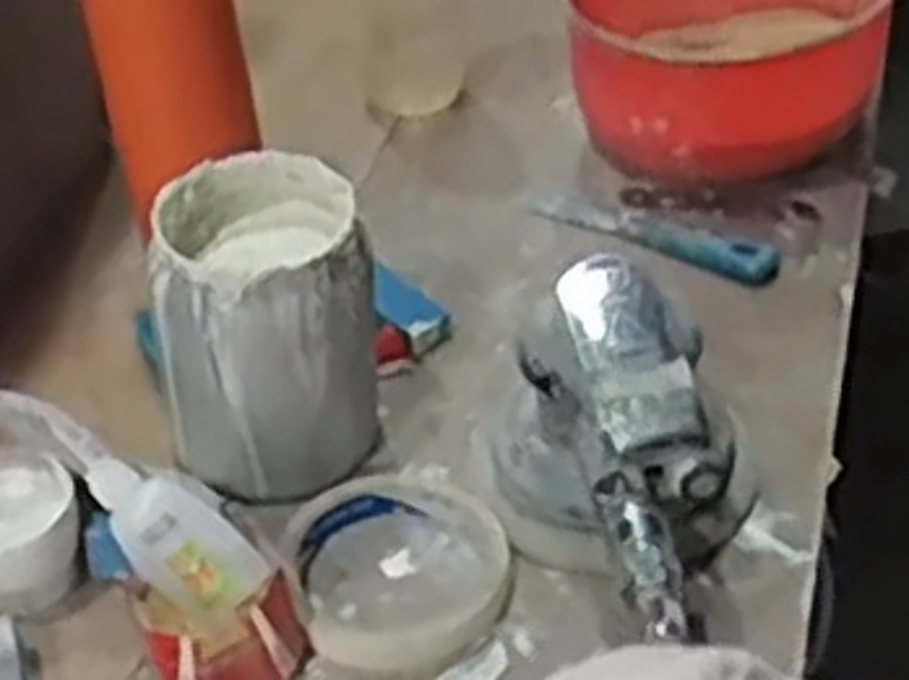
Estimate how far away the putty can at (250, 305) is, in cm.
67.0
